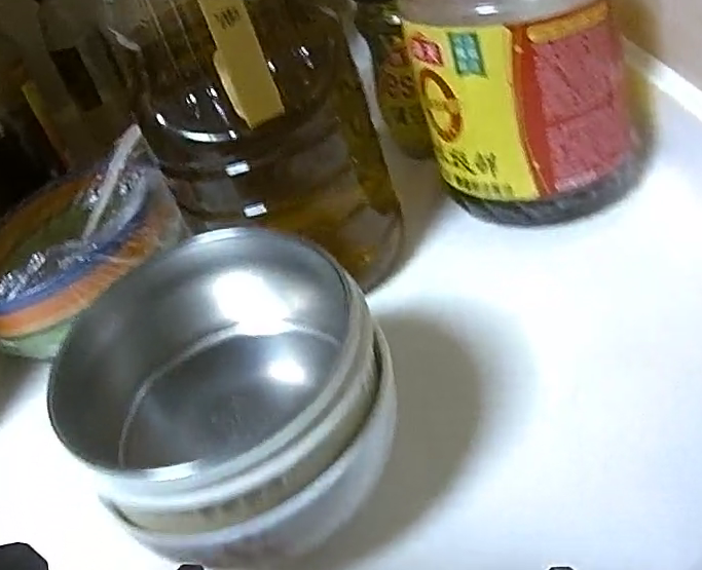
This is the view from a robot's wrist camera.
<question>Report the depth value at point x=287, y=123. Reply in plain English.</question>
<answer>I'd estimate 344 millimeters.</answer>
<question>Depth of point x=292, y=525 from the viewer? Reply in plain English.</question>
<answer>I'd say 236 millimeters.</answer>
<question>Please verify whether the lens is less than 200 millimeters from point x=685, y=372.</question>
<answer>nope</answer>
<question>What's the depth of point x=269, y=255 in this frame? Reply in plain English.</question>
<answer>295 millimeters or so.</answer>
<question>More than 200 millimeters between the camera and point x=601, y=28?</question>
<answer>yep</answer>
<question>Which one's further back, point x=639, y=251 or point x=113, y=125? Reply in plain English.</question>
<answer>It's point x=113, y=125.</answer>
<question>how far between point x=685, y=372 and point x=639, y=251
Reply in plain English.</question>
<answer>Approximately 87 millimeters.</answer>
